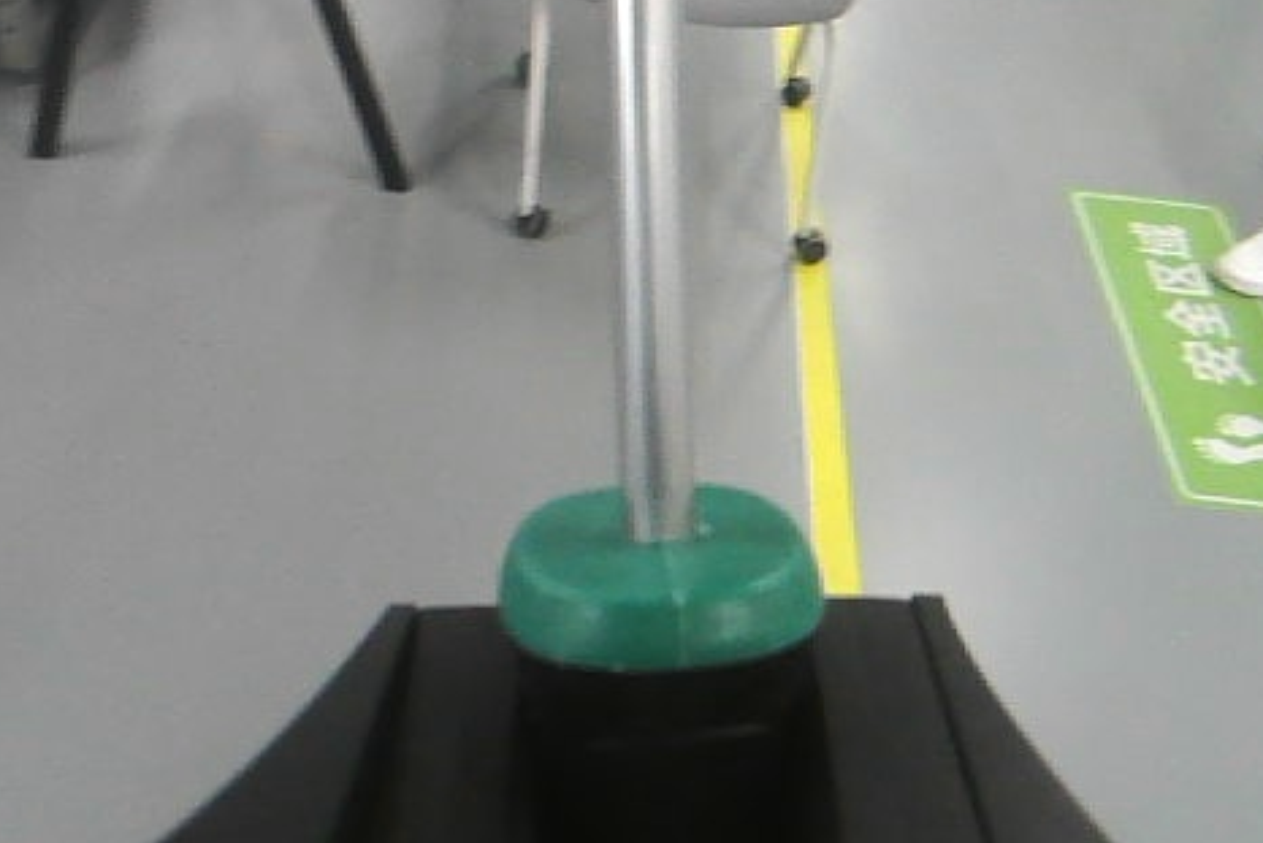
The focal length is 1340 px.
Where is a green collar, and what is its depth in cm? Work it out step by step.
Pixel: (659, 576)
Endpoints: (499, 584), (816, 576)
Size in pixels = √((816 - 499)² + (584 - 576)²) = 317 px
True size ≈ 2.5 cm
Depth = focal length × true size / size in pixels = 1340 × 2.5 / 317 = 10.6 cm
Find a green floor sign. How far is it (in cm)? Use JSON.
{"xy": [1220, 345], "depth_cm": 207.6}
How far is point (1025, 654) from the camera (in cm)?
156.2
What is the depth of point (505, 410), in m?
1.77
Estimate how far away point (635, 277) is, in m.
0.10
